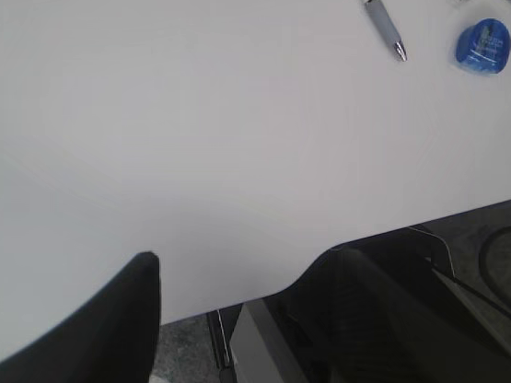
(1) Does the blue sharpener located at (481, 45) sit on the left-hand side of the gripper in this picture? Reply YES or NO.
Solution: NO
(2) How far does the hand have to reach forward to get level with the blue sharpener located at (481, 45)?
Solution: Approximately 27.0 cm.
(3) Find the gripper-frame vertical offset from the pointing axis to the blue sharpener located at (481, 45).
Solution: Up 3.1 cm.
